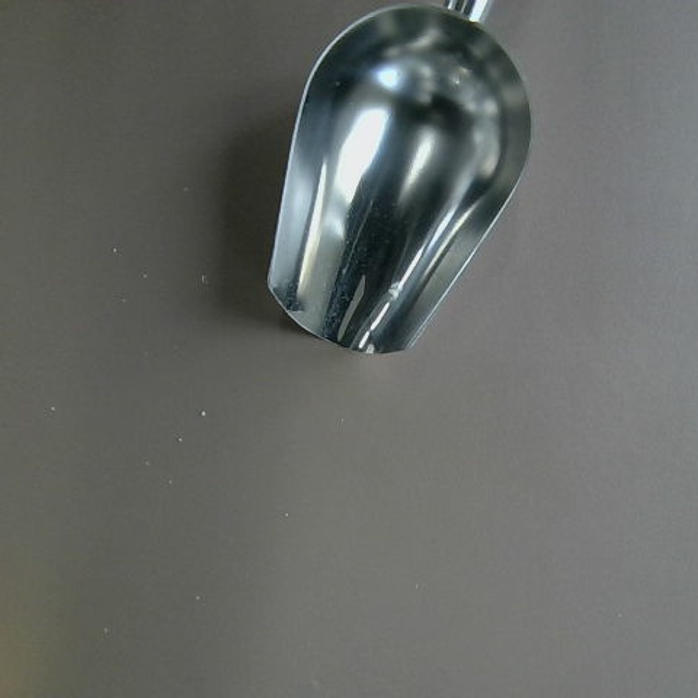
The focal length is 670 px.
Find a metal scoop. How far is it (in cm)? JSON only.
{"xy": [407, 153], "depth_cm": 30.2}
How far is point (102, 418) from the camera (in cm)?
31.8
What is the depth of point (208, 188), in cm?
32.0
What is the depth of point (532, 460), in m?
0.324
